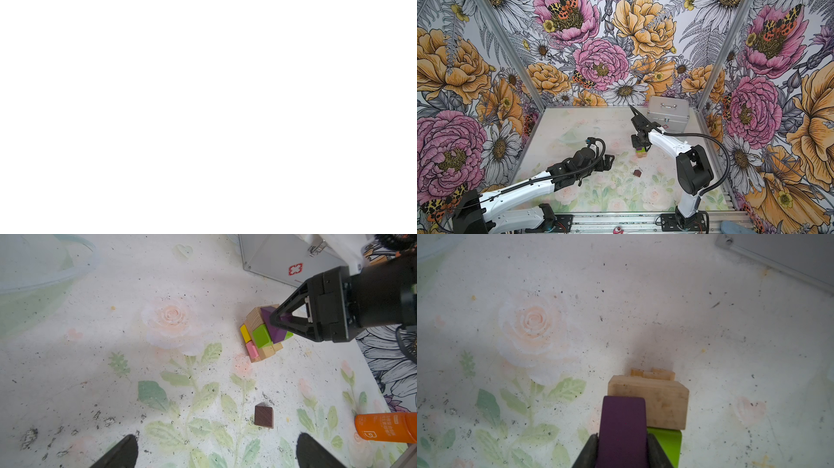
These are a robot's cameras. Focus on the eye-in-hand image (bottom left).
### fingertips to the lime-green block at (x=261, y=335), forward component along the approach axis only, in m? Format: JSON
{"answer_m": 0.189}

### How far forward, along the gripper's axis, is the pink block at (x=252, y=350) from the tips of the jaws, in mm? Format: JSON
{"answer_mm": 204}

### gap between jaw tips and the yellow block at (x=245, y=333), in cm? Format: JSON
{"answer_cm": 23.5}

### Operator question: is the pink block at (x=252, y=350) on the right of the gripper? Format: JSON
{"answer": true}

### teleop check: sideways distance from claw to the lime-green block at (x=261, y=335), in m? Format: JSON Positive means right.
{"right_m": 0.073}

